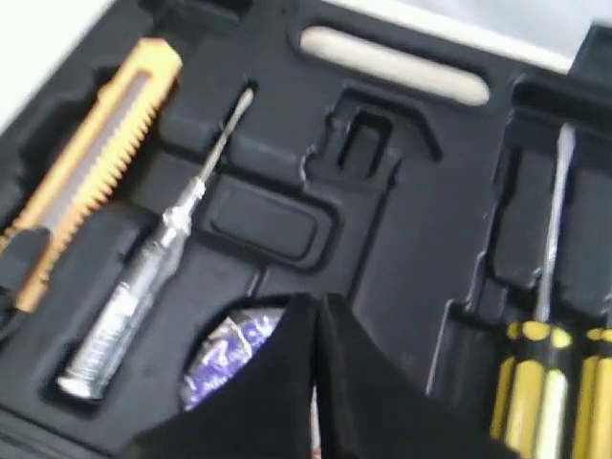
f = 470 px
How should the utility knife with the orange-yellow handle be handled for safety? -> Keep its blade retracted.
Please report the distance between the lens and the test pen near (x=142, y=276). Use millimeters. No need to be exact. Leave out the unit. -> 162
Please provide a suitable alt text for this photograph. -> A black moulded tool tray holds several hand tools, viewed from above a dark gripper.
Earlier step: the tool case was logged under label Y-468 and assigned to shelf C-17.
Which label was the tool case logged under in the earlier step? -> The tool case was logged under label Y-468.
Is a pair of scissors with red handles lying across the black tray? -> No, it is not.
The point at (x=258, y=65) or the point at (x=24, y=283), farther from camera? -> point at (x=258, y=65)
